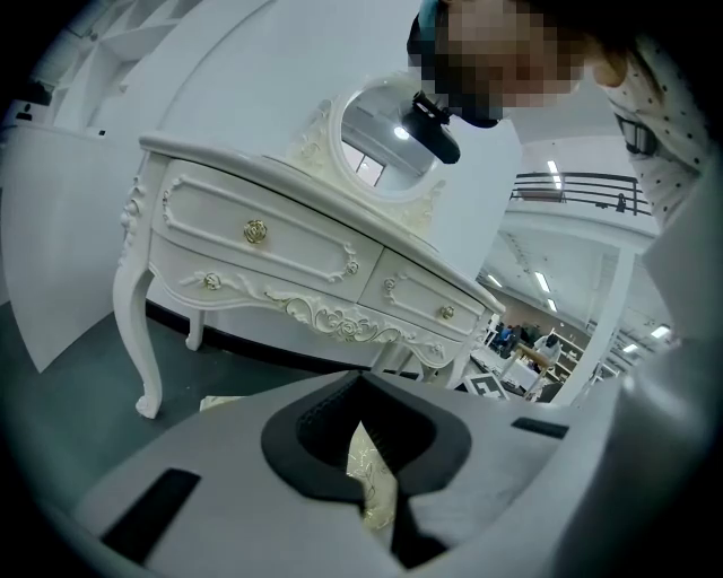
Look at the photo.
Q1. Please tell me the depth of the spot at x=465, y=347 as seen from the camera. Report lengths in metres.
A1. 0.486

Q2. Please verify whether the lens is less than 0.1 metres from the white carved dressing table near x=295, y=250. Answer yes or no.
A2. no

Q3. Depth-wise, which is further back, the spot at x=260, y=195 or the spot at x=292, y=243?
A3. spot at x=292, y=243

Q4. Let me know whether the spot at x=359, y=201 is farther from the camera than 0.3 metres. Answer yes or no.
A4. yes

Q5. The spot at x=305, y=198 or the spot at x=376, y=133, which one's closer?
A5. spot at x=305, y=198

Q6. Distance from camera to the spot at x=519, y=279: does it exceed 3 metres? Answer yes or no.
A6. yes

Q7. What is the true 3D distance from the spot at x=305, y=198 to the white carved dressing table near x=295, y=250 (metres)?
A7. 0.078

